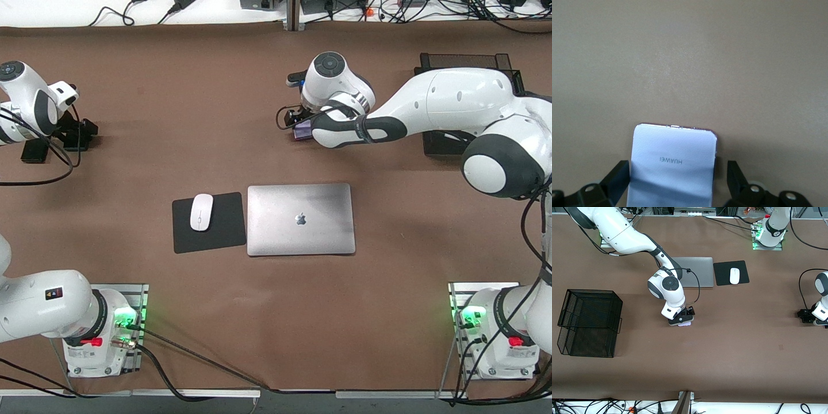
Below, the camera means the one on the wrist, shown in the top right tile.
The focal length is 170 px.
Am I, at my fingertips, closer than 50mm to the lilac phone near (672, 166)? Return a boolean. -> True
